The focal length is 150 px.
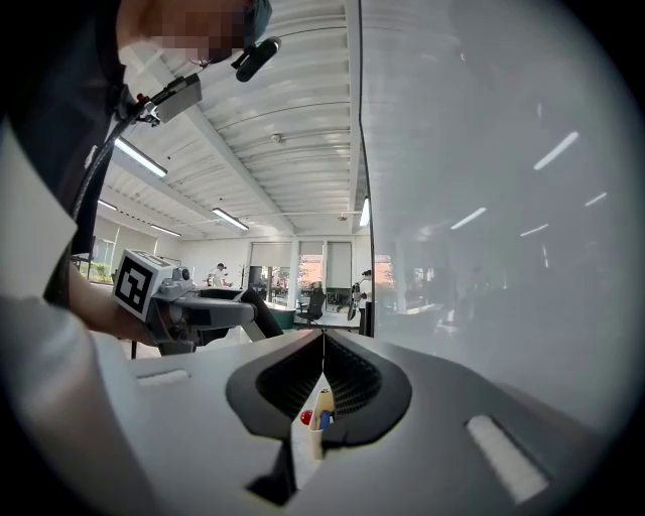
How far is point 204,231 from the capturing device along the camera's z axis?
12.341ft

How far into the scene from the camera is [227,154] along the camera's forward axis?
162.2 cm

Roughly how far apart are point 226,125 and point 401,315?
2293 mm

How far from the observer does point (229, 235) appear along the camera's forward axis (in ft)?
12.548

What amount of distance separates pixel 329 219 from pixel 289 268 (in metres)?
1.540

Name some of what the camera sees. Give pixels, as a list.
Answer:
- tray (324, 403)

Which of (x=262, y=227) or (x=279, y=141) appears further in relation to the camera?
(x=262, y=227)

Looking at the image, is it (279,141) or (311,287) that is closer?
(279,141)

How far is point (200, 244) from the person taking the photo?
3.802 m

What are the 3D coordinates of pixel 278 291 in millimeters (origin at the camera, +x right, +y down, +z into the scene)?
(-1151, 934, 3700)

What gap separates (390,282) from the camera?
0.231m

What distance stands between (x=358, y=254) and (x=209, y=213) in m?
3.791

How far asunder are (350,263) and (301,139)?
281.7 cm

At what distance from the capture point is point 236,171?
1.882 meters

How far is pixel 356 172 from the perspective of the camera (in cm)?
190.7

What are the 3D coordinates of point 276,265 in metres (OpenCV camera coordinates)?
(-1.207, 0.275, 3.754)

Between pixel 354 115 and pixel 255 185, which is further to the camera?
pixel 255 185

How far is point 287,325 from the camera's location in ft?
11.215
